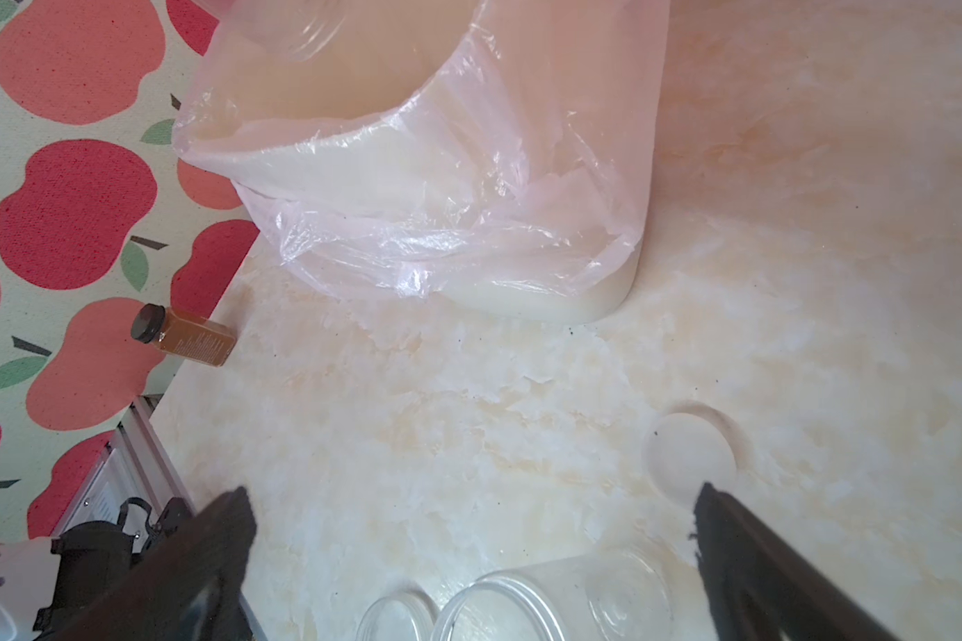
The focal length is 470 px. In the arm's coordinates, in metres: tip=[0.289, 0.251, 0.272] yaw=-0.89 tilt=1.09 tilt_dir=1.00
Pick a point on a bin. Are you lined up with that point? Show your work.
Bin: pixel (522, 287)
Where the gripper would land if it went straight down: (685, 546)
Offset right in the picture ≈ -0.029 m
Offset up in the picture ≈ 0.102 m
Picture right, in the arm's axes = (cos(yaw), sin(yaw)) = (cos(-0.89), sin(-0.89)) = (0.629, -0.777)
Picture up, in the arm's axes = (-sin(yaw), cos(yaw)) = (0.777, 0.629)
Move = offset right × picture right + offset up × picture up = -0.029 × (0.629, -0.777) + 0.102 × (0.777, 0.629) = (0.061, 0.087) m
New position = tip + move = (0.289, 0.251) + (0.061, 0.087) = (0.350, 0.338) m
Distance to move = √(0.061² + 0.087²) = 0.106 m
Lined up (within 0.02 m)? 0.106 ≥ 0.02, so no
